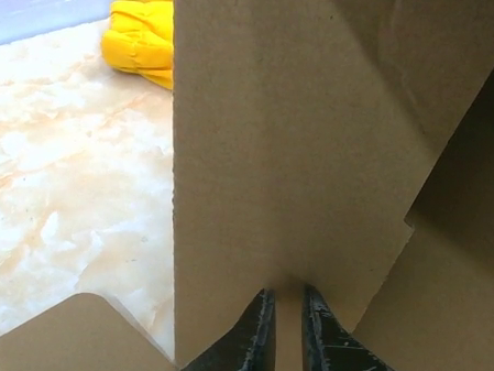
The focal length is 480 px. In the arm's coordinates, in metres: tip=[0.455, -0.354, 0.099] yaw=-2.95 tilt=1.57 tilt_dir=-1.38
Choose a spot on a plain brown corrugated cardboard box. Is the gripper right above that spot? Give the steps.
Plain brown corrugated cardboard box: pixel (324, 91)
Going straight down, the gripper lands at: (288, 301)
Offset right in the picture ≈ 0.001 m
Offset up in the picture ≈ 0.015 m
Picture right, in the arm's axes = (cos(yaw), sin(yaw)) = (cos(-2.95), sin(-2.95)) = (-0.982, -0.190)
Picture up, in the arm's axes = (-sin(yaw), cos(yaw)) = (0.190, -0.982)
Move = offset right · picture right + offset up · picture up = 0.001 · (-0.982, -0.190) + 0.015 · (0.190, -0.982) = (0.002, -0.015) m
New position = tip + move = (0.455, -0.354) + (0.002, -0.015) = (0.457, -0.369) m
Length of the move = √(0.002² + (-0.015)²) = 0.015 m
Lined up (within 0.02 m)? 0.015 < 0.02, so yes
